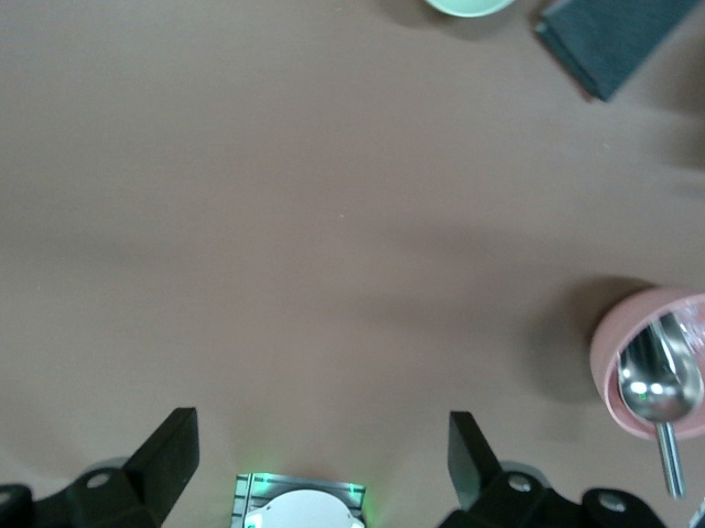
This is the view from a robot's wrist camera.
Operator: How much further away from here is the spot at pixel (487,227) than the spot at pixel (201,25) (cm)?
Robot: 8.9
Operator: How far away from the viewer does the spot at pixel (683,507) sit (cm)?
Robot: 69.4
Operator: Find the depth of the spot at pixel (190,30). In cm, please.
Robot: 42.4
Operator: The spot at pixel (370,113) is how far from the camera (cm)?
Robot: 46.0
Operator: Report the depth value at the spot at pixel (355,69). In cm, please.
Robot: 44.4
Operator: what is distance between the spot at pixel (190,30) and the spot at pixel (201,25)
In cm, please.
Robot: 1.2
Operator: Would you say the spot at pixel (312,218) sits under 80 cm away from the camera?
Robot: Yes.
